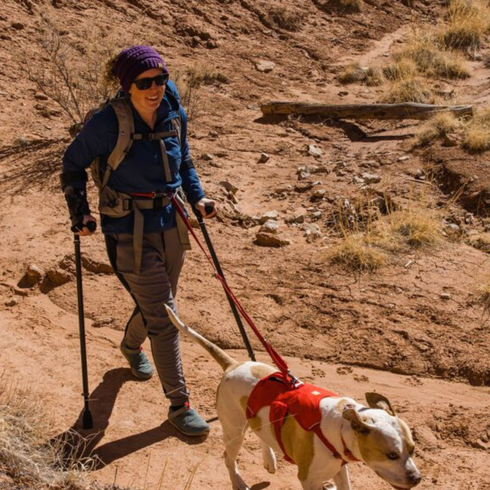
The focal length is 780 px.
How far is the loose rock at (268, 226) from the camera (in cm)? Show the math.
Opposite edges: (260, 226), (278, 226)
Physical span ≈ 19.5 cm
Span in the image = 278 - 260 = 18 px
Distance from the camera = focal length · physical span / span in the image = 780 · 19.5 / 18 = 845.0 cm
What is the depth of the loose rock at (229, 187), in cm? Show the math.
Opposite edges: (220, 181), (236, 192)
Physical span ≈ 23.7 cm
Span in the image = √((236 - 220)² + (192 - 181)²) = 19 px
Distance from the camera = focal length · physical span / span in the image = 780 · 23.7 / 19 = 972.9 cm
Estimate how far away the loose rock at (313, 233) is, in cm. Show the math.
Opposite edges: (312, 223), (312, 241)
Physical span ≈ 20.2 cm
Span in the image = 241 - 223 = 18 px
Distance from the camera = focal length · physical span / span in the image = 780 · 20.2 / 18 = 875.3 cm
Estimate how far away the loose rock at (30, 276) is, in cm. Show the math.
Opposite edges: (35, 265), (22, 288)
Physical span ≈ 26.0 cm
Span in the image = √((35 - 22)² + (288 - 265)²) = 26 px
Distance from the camera = focal length · physical span / span in the image = 780 · 26.0 / 26 = 780.0 cm
